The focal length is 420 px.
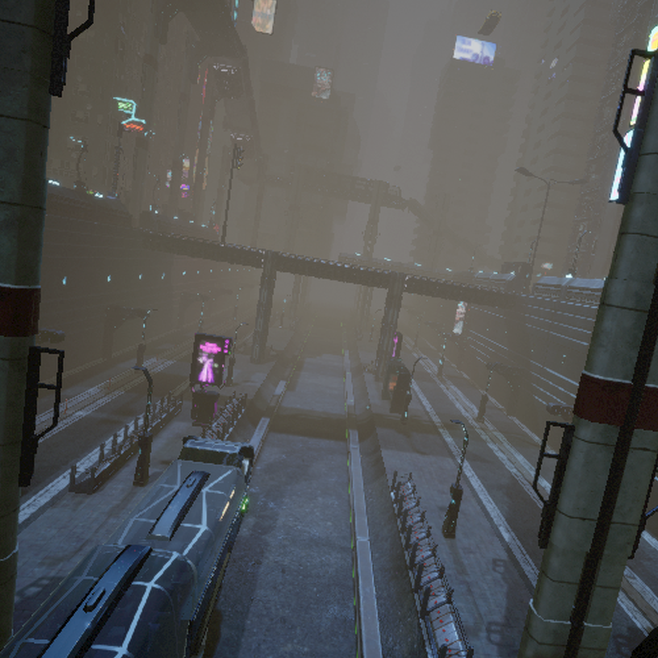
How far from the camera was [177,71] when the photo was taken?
229 ft

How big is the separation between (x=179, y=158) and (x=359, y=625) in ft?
198

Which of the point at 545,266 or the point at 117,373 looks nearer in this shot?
the point at 117,373

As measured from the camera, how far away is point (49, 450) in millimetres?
23259

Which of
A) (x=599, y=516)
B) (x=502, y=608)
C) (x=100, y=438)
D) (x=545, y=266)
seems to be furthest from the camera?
(x=545, y=266)

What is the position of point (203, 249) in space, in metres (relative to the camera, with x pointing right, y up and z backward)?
(-12.46, 8.09, -43.52)

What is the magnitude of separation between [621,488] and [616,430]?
61.4 inches

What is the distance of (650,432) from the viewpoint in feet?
32.6

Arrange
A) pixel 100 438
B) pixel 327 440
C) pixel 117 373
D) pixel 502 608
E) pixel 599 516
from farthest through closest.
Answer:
pixel 117 373
pixel 327 440
pixel 100 438
pixel 502 608
pixel 599 516

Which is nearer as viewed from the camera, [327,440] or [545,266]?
[327,440]

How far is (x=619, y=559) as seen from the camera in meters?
10.5

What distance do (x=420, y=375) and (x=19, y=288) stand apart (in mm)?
46151

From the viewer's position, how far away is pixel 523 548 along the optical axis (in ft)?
65.0

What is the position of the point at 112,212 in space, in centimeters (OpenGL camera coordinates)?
(-1882, 1030, -3856)

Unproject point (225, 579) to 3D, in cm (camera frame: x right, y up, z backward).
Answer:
(-399, -991, -1740)

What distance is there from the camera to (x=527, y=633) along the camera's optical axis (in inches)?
443

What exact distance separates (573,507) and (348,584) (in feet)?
36.3

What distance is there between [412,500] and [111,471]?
14836mm

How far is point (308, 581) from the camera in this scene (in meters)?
17.8

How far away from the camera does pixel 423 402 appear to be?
134 feet

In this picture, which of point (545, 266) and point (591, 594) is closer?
point (591, 594)

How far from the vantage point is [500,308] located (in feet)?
156

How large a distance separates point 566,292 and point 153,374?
119ft
